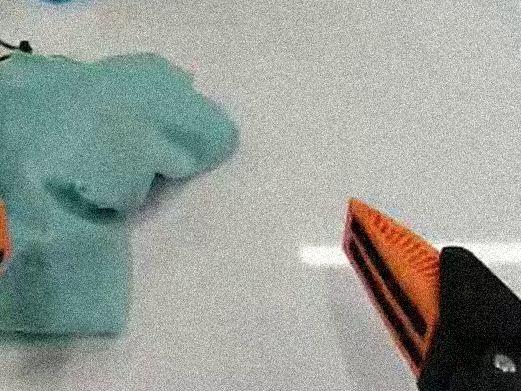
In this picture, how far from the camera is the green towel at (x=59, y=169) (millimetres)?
222
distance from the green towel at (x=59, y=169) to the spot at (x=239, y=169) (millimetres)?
127
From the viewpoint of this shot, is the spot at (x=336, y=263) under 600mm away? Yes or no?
yes
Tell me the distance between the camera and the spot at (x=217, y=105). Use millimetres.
311
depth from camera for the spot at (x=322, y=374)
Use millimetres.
237
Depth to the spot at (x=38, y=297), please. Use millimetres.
204
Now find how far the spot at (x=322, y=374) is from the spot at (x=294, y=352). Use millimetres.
16
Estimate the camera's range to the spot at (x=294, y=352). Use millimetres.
240
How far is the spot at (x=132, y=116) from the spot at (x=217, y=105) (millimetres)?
70
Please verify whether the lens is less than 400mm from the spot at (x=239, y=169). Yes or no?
yes
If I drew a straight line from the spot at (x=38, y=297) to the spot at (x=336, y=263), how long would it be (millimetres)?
168
